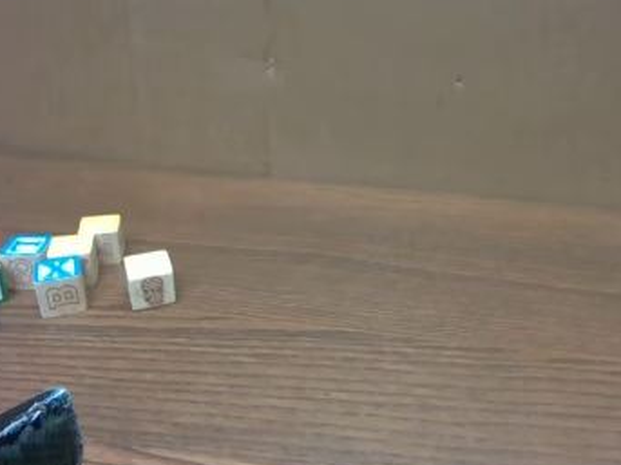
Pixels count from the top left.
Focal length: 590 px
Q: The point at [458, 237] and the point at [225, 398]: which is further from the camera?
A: The point at [458, 237], I'd say.
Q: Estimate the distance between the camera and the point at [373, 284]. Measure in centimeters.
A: The depth is 46.8 cm.
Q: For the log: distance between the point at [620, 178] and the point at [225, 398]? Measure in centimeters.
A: Roughly 45.9 cm in a straight line.
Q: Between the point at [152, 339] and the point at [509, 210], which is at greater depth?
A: I think the point at [509, 210].
